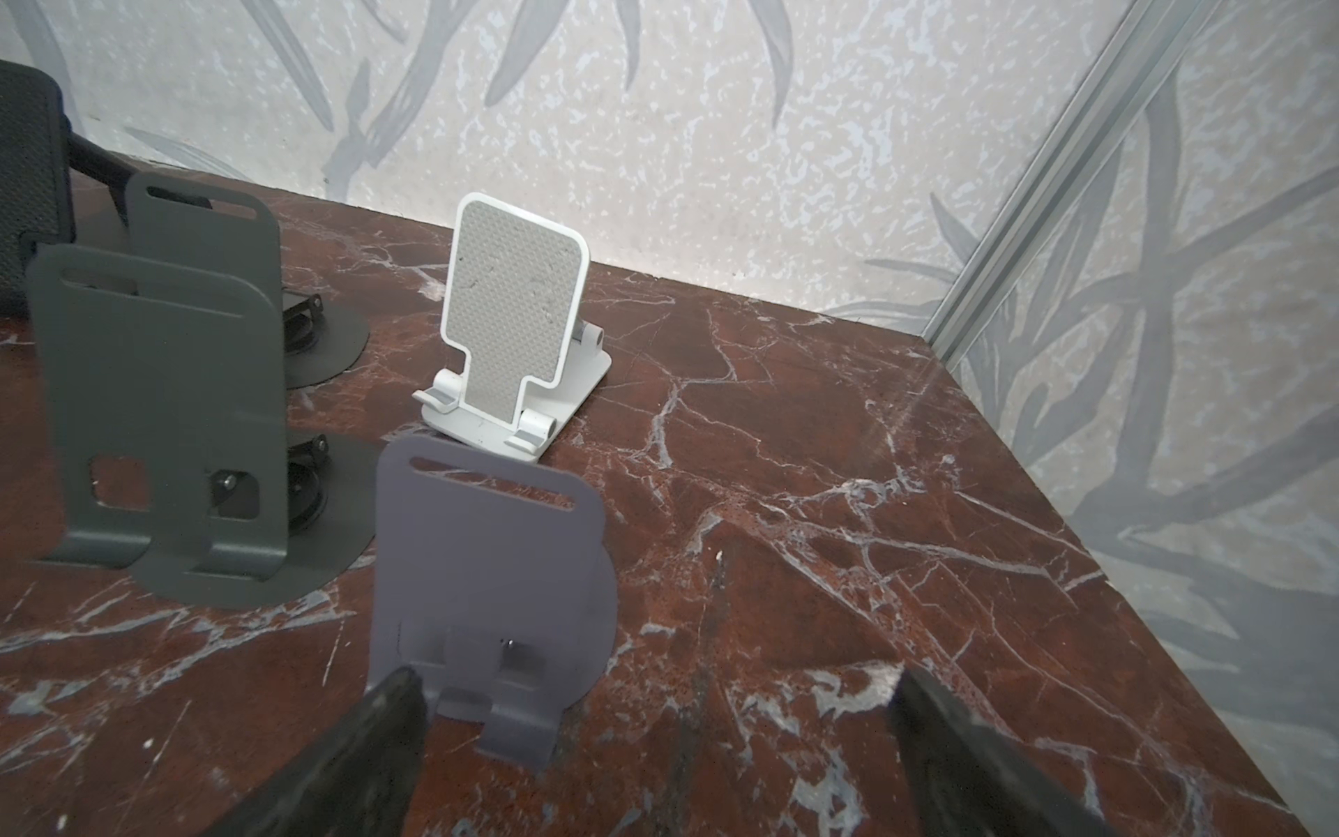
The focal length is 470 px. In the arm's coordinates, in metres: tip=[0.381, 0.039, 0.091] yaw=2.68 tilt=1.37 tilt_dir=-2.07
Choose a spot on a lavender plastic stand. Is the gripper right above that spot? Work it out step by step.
Lavender plastic stand: pixel (495, 594)
Going straight down, the gripper lands at: (589, 821)
Error right in the image ≈ -0.037 m
Error up in the image ≈ 0.033 m
Image right, in the arm's axes = (cos(yaw), sin(yaw)) = (cos(2.68), sin(2.68)) = (-0.895, 0.445)
Image up, in the arm's axes = (-sin(yaw), cos(yaw)) = (-0.445, -0.895)
Move = error right × image right + error up × image up = -0.037 × (-0.895, 0.445) + 0.033 × (-0.445, -0.895) = (0.018, -0.046) m
Target = tip + move = (0.381, 0.039) + (0.018, -0.046) = (0.399, -0.007) m
Distance to move = √(0.018² + (-0.046)²) = 0.049 m
Lined up (within 0.02 m)? 0.049 ≥ 0.02, so no
